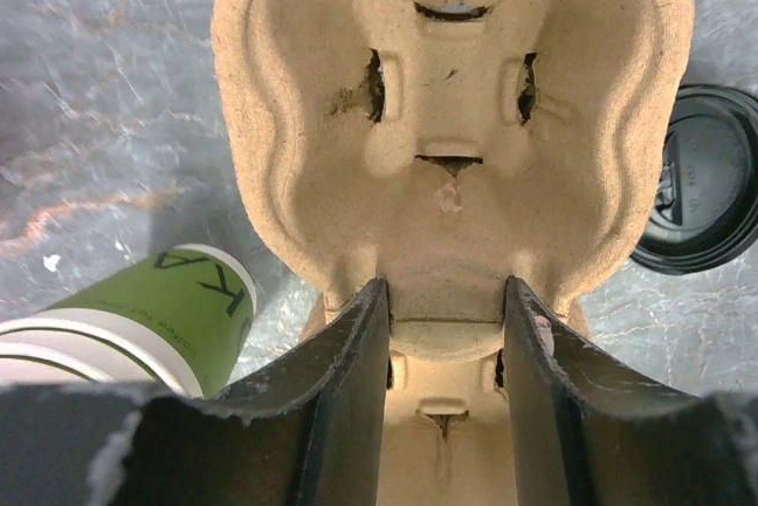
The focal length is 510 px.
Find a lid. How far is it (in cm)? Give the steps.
Pixel: (723, 178)
Endpoints: (694, 270), (744, 92)
Size in pixels = sqrt((744 - 694)^2 + (270 - 92)^2) = 185 px
Actual size: about 8.9 cm
Distance from the camera = focal length * actual size / size in pixels = 510 * 8.9 / 185 = 24.5 cm
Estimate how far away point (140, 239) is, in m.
0.27
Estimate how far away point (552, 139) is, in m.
0.15
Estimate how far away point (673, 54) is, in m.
0.11
